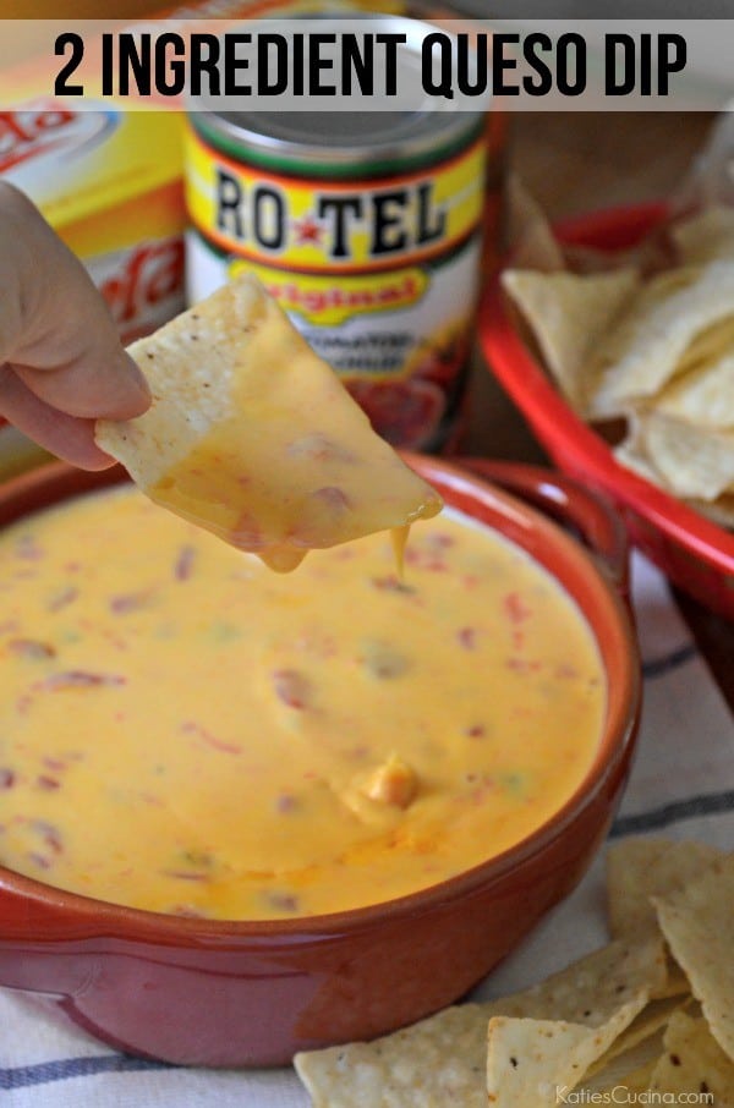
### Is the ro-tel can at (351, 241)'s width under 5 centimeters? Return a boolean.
False

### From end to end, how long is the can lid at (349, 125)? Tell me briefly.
The estimated length of the can lid at (349, 125) is 6.2 centimeters.

